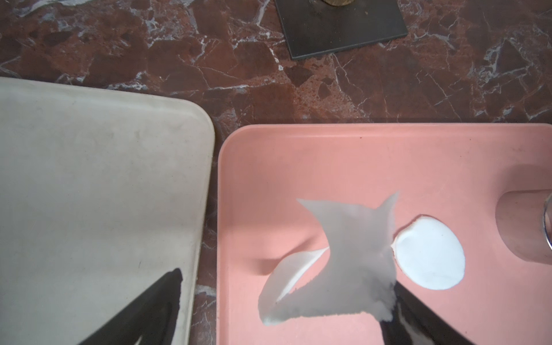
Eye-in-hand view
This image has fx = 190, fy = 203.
To bring the round white dumpling wrapper within the gripper's grasp, should the gripper travel toward the camera image's left side?
No
Gripper shoves the round white dumpling wrapper sideways, camera view: which way does it go, left or right?
Right
